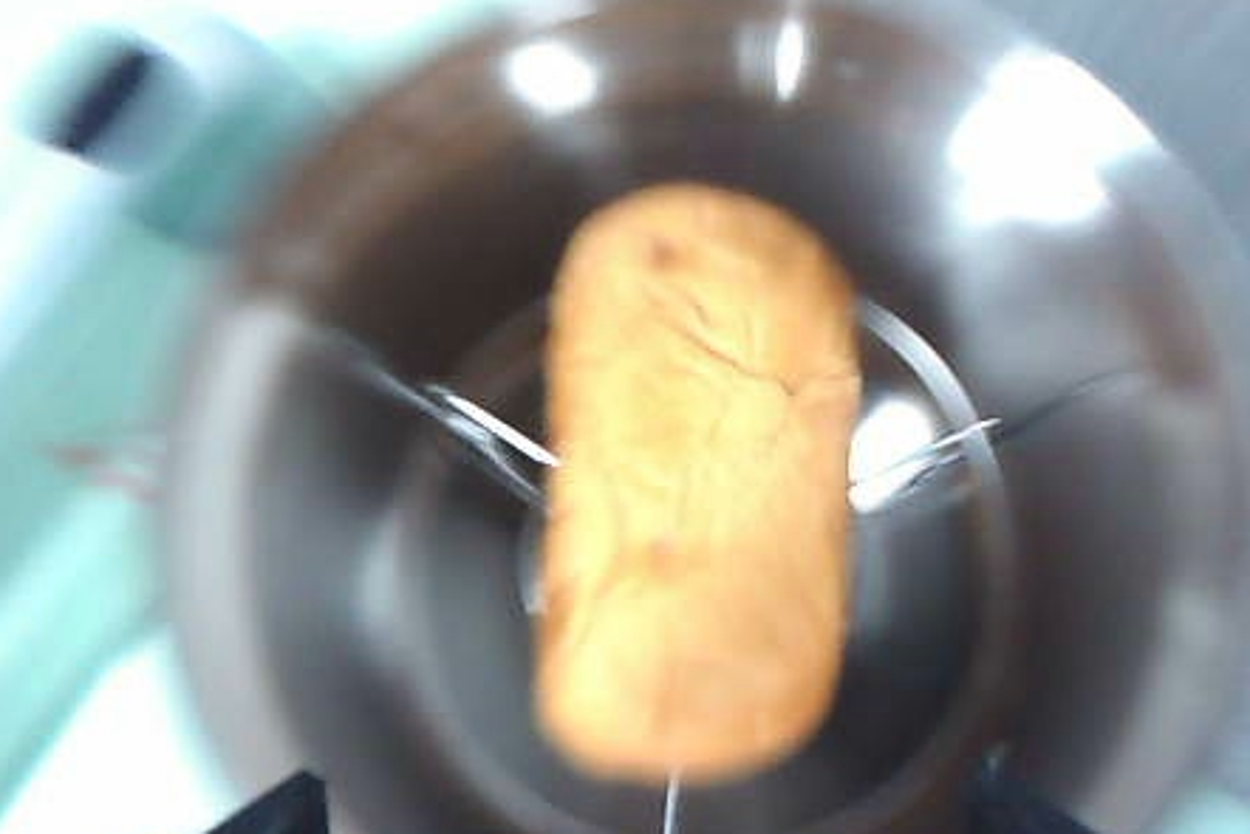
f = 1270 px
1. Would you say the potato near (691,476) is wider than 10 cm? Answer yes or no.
No.
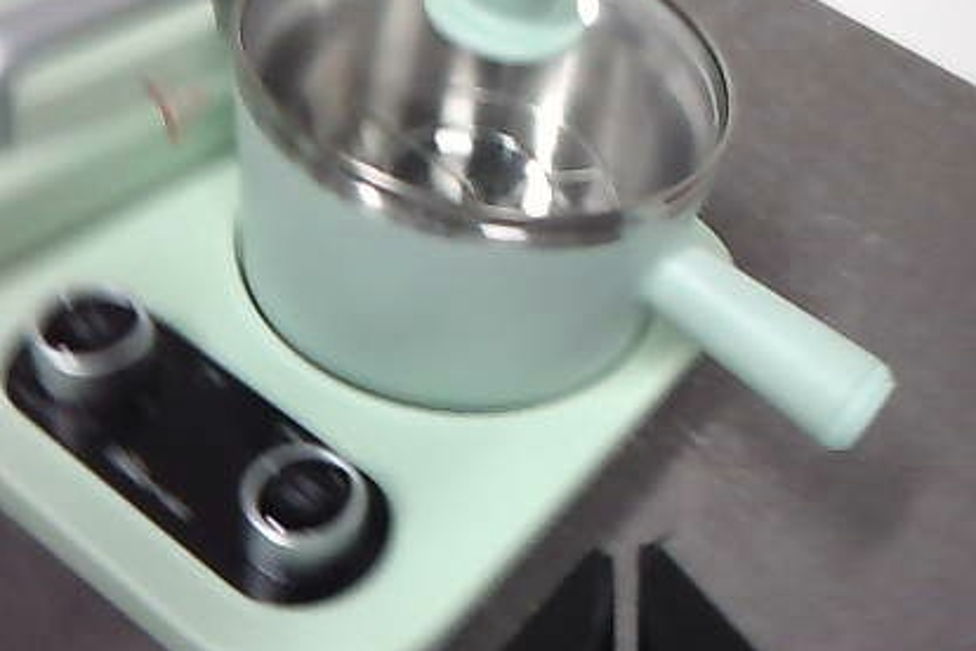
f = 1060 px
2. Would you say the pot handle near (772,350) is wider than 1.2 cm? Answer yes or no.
Yes.
